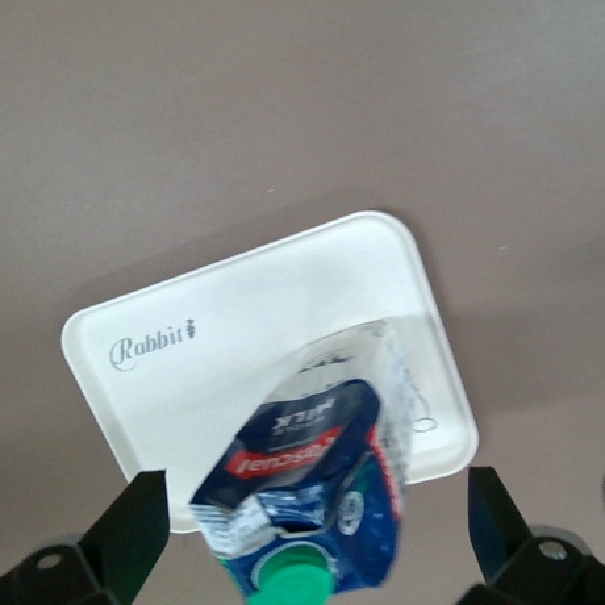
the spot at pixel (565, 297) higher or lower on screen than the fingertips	higher
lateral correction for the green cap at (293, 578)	left
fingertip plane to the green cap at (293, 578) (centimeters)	2.6
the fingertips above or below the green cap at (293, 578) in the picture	above
